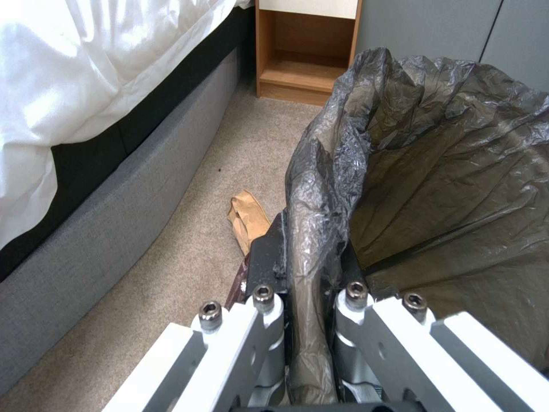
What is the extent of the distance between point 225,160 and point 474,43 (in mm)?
1111

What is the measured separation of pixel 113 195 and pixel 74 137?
15.0cm

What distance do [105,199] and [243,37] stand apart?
2.680ft

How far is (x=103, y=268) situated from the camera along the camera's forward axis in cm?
61.9

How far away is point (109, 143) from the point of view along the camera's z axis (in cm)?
58.7

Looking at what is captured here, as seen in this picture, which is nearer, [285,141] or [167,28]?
[167,28]

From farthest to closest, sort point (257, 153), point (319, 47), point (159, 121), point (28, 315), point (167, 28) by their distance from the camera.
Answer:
point (319, 47) > point (257, 153) > point (159, 121) > point (167, 28) > point (28, 315)

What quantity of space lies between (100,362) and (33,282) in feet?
0.560

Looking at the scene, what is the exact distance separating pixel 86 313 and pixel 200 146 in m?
0.498

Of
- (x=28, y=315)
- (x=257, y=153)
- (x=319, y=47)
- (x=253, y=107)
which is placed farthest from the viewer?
(x=319, y=47)

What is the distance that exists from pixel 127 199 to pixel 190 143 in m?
0.273

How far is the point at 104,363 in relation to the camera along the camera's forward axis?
561 millimetres

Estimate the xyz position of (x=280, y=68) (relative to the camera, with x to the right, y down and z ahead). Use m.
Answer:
(0.031, -0.493, 1.305)

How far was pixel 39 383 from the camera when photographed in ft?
1.750

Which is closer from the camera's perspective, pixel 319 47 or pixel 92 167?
pixel 92 167

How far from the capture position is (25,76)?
14.25 inches

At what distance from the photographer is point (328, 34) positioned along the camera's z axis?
4.508 ft

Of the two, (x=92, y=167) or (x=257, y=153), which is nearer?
(x=92, y=167)

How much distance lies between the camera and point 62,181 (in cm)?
49.2

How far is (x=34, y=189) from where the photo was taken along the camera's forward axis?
39.4cm

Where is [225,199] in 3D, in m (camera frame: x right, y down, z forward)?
(-0.149, -0.021, 0.864)

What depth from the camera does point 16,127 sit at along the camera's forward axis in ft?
1.167

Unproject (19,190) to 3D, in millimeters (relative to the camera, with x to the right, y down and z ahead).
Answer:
(-342, -18, 370)
